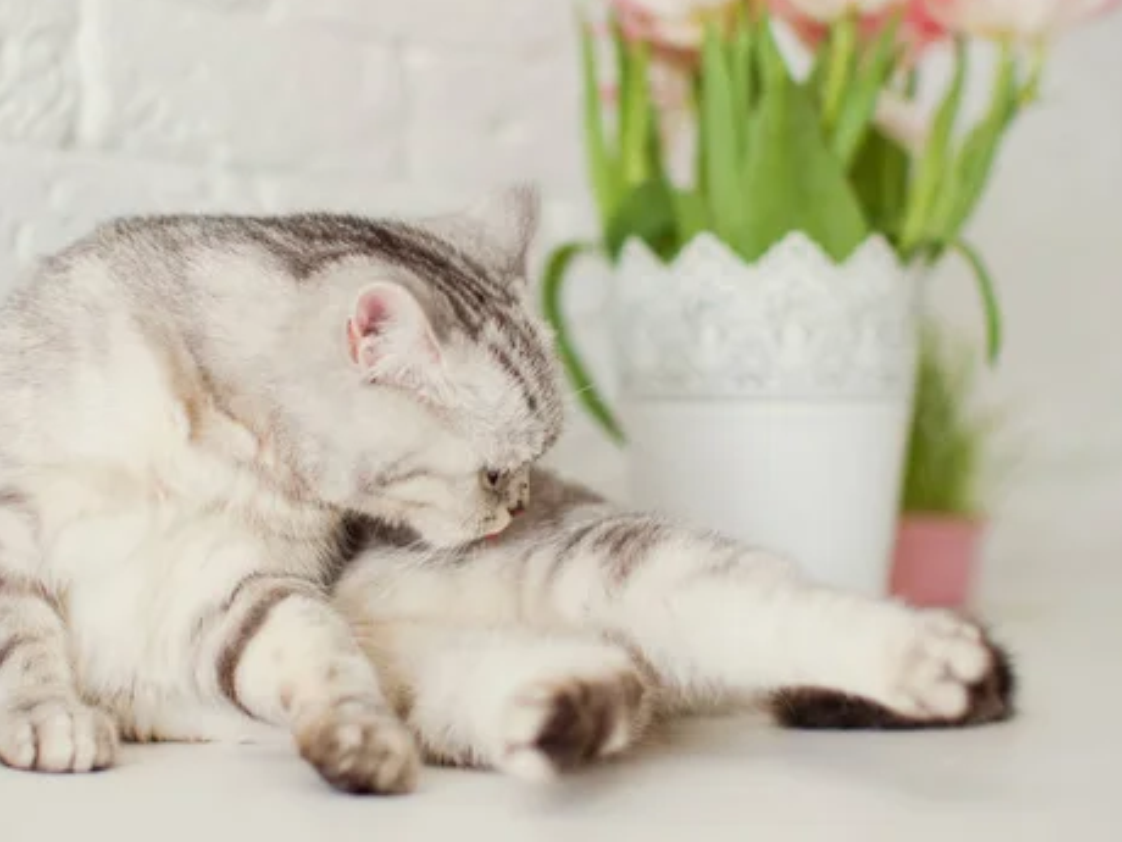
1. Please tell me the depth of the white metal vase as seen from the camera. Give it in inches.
Approximately 37.4 in.
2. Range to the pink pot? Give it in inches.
Approximately 42.7 in.
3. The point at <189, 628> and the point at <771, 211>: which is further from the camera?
The point at <771, 211>.
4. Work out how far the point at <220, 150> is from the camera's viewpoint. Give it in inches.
Approximately 39.9 in.
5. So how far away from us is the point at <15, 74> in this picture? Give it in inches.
Approximately 37.3 in.
